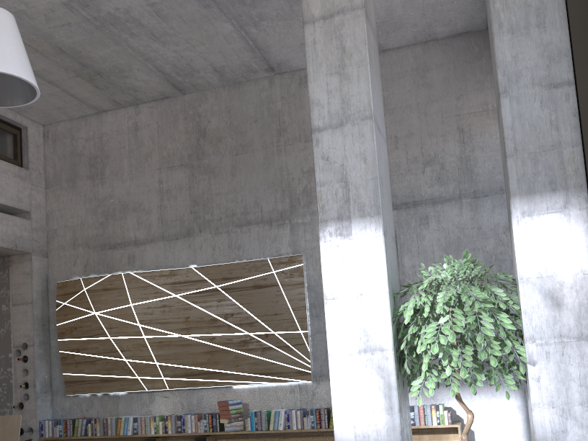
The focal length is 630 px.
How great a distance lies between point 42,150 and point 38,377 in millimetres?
3172

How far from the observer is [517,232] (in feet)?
12.0

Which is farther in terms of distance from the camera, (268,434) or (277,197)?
(277,197)

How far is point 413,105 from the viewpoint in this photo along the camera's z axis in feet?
24.7

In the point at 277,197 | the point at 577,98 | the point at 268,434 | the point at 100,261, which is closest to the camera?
the point at 577,98

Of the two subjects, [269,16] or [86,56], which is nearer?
[269,16]

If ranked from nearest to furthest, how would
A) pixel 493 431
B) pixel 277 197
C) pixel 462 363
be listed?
pixel 462 363 → pixel 493 431 → pixel 277 197

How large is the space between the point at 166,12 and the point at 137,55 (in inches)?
37.9

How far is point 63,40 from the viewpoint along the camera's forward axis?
6.94 metres

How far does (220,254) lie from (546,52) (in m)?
4.94

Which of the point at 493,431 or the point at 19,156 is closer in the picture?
the point at 493,431

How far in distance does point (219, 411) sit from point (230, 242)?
6.85 feet

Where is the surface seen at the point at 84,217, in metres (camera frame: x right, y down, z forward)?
(-2.86, -0.04, 8.63)

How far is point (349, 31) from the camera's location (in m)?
4.21

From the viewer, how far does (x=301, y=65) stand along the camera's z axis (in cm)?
797

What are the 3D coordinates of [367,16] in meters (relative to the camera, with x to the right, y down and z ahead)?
(0.47, -1.31, 4.29)

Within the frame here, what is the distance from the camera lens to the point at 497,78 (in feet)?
12.7

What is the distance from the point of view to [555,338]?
137 inches

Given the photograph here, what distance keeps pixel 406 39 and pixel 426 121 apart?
3.13 feet

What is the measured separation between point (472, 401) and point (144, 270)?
4.37m

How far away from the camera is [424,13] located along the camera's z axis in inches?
276

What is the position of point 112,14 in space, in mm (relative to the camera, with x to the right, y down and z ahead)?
(-1812, -2027, 6539)

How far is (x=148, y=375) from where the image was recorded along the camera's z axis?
7778 mm
